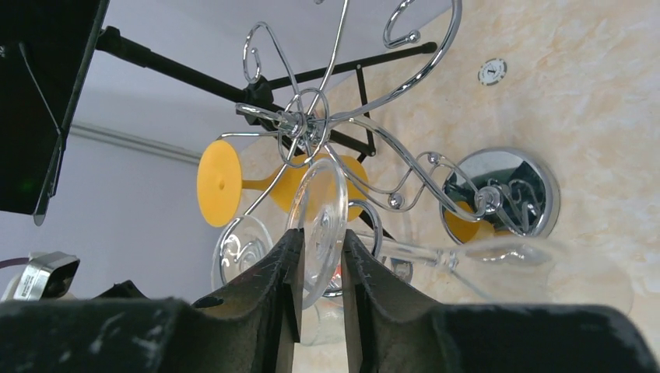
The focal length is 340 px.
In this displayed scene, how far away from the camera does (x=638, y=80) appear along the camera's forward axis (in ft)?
1.176

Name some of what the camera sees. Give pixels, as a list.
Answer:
- wine glass rack [311,128]

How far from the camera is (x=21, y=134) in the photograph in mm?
314

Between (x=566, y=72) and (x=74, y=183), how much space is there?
1.020 metres

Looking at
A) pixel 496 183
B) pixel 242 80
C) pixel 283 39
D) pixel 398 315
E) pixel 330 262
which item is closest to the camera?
pixel 398 315

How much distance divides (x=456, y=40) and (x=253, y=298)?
577 millimetres

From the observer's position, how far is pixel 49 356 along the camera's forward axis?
31mm

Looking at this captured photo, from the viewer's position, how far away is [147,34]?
601 millimetres

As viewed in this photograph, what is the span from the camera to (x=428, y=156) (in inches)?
19.71

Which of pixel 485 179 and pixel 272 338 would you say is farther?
pixel 485 179

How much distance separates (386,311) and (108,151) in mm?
1034

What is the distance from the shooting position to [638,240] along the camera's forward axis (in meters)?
0.333

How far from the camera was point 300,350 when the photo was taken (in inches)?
26.00

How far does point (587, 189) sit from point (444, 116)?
0.730 feet

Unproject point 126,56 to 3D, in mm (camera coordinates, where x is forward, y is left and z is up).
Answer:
(340, 208, 135)

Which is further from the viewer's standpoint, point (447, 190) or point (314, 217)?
point (447, 190)

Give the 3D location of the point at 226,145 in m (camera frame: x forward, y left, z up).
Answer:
(0.283, 0.087, 0.036)

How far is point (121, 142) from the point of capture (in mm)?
908
